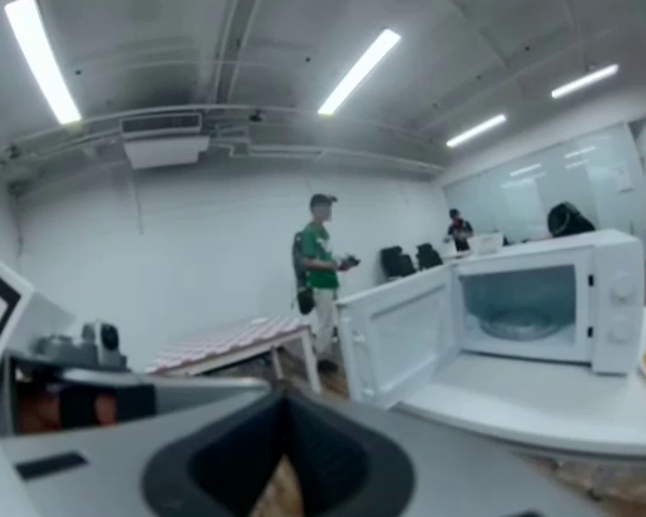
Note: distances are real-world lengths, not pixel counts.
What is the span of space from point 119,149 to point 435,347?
3.829 meters

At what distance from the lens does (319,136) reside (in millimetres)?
3687

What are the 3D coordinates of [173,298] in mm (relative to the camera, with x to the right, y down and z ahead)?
(-1874, 487, 2395)

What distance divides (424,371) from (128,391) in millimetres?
555

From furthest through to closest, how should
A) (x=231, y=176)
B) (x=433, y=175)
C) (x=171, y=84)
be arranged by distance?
(x=433, y=175), (x=231, y=176), (x=171, y=84)

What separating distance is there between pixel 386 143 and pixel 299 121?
208.9 cm

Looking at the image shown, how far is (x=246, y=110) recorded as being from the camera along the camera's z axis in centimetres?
276.9

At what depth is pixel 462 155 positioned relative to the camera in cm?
504.3

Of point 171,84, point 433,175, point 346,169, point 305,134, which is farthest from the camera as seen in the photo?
point 433,175

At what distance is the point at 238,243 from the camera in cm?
294.8

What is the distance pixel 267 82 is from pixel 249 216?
6.304 feet

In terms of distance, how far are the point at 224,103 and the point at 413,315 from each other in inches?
130.90

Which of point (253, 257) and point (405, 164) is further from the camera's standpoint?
point (405, 164)

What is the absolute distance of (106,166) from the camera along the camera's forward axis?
2.068m

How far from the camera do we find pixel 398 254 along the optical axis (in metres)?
3.439

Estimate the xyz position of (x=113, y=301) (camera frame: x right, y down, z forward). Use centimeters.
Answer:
(-255.5, 48.9, 200.3)

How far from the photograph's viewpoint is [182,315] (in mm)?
2414

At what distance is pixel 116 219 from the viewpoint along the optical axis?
2160 mm

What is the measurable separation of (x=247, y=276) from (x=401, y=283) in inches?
108.28

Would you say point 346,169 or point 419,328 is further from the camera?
point 346,169

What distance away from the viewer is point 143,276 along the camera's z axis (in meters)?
2.247

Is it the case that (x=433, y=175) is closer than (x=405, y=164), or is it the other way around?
(x=405, y=164)

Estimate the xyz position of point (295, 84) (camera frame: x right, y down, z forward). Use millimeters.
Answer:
(-310, -2528, 2830)
